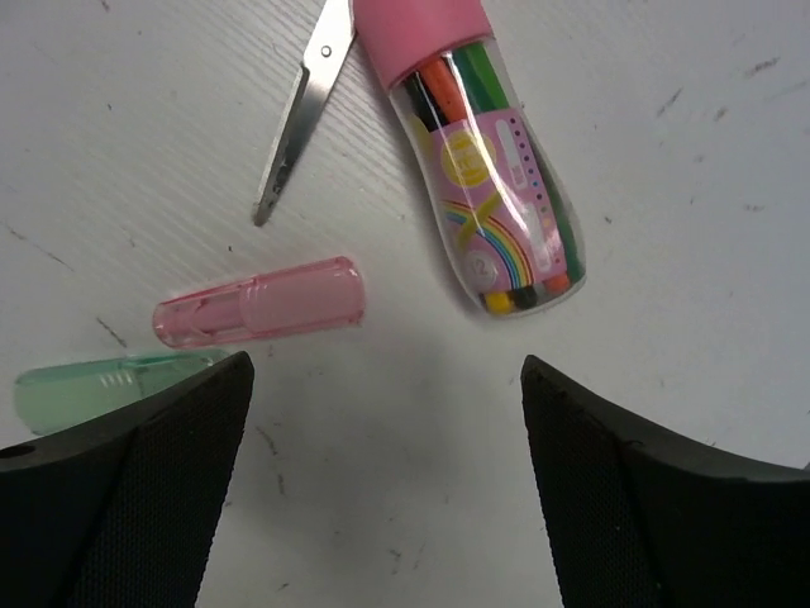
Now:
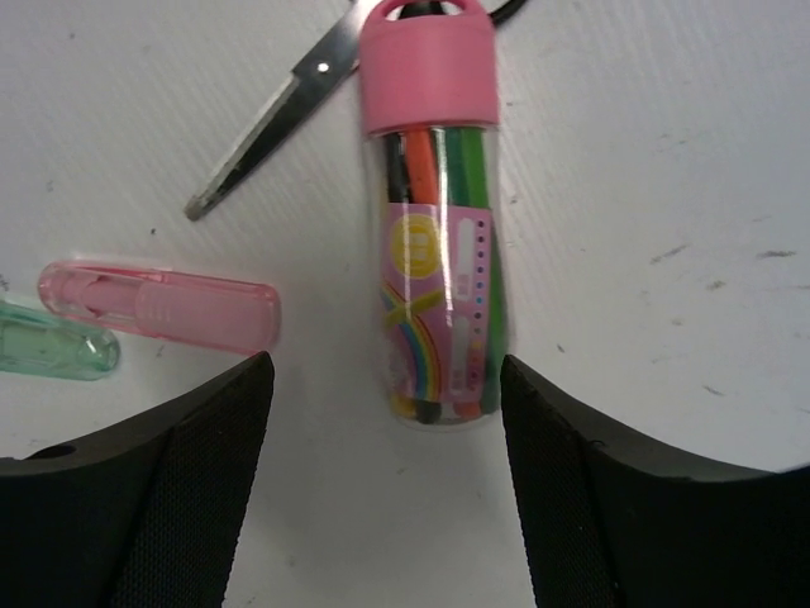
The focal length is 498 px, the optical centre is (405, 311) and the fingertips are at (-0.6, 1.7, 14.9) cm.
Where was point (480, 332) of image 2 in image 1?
[546, 210]
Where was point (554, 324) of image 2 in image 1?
[596, 200]
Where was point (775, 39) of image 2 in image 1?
out of view
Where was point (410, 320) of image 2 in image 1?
[483, 224]
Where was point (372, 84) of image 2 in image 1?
[379, 37]
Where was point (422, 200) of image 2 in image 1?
[455, 119]
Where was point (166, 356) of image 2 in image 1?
[277, 353]
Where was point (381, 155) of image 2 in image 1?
[405, 99]
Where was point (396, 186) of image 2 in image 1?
[430, 117]
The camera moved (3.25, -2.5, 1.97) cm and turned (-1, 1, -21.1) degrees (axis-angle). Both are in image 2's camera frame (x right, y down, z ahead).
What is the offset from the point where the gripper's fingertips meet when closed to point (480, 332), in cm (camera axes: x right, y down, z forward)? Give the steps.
Match in image 1: (546, 210)
Lens distortion: small
With the camera's turn undone = (546, 210) rotated by (1, -1, 21.1) degrees = (566, 258)
Disparity in x = 566 - 480 = 86 px
Pixels from centre = 566 - 405 = 161 px
Depth = (focal length × move right - pixels from centre × move ahead) / disparity = (498 × 3.25 - 161 × 1.97) / 86 = (1618.5 - 317.17) / 86 = 1301.33 / 86 = 15.1 cm
Right of the camera = (x - centre x) × depth / focal length = (480 - 405) × 15.1 / 498 = 2.3 cm
Down from the camera = (y - centre y) × depth / focal length = (332 - 311) × 15.1 / 498 = 0.6 cm
From the fingertips = (right, down, depth) - fingertips = (2.3, 0.6, 15.1) - (-0.6, 1.7, 14.9) = (2.9, -1.1, 0.2) cm
Would closing now pinch that exact spot? maybe
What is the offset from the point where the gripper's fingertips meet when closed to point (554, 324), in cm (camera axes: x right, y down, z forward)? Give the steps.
Match in image 1: (596, 200)
Lens distortion: small
With the camera's turn undone = (596, 200) rotated by (1, -1, 21.1) degrees = (615, 266)
Disparity in x = 615 - 554 = 61 px
Pixels from centre = 615 - 405 = 210 px
Depth = (focal length × move right - pixels from centre × move ahead) / disparity = (498 × 3.25 - 210 × 1.97) / 61 = (1618.5 - 413.7) / 61 = 1204.8 / 61 = 19.8 cm
Right of the camera = (x - centre x) × depth / focal length = (554 - 405) × 19.8 / 498 = 5.9 cm
Down from the camera = (y - centre y) × depth / focal length = (324 - 311) × 19.8 / 498 = 0.5 cm
From the fingertips = (right, down, depth) - fingertips = (5.9, 0.5, 19.8) - (-0.6, 1.7, 14.9) = (6.5, -1.2, 4.9) cm
Would closing now pinch that exact spot? no
